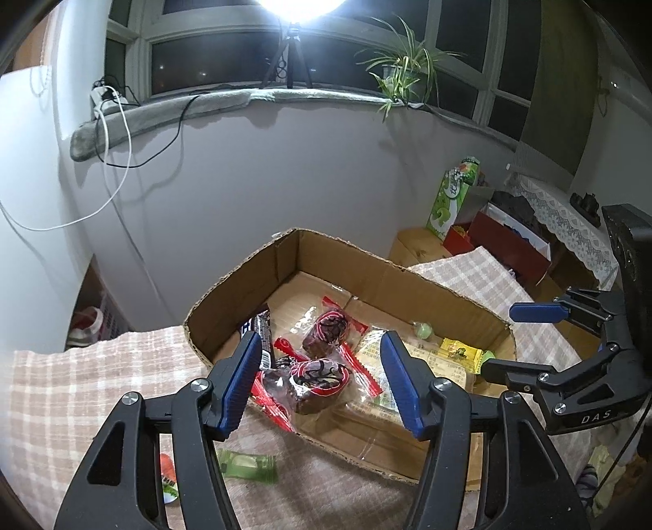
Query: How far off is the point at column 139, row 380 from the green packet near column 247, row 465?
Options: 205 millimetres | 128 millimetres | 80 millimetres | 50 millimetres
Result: 128 millimetres
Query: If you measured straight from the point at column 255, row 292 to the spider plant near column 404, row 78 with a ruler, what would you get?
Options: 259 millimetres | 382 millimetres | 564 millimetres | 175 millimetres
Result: 564 millimetres
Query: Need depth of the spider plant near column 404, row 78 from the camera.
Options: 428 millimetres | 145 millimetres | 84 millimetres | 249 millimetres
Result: 428 millimetres
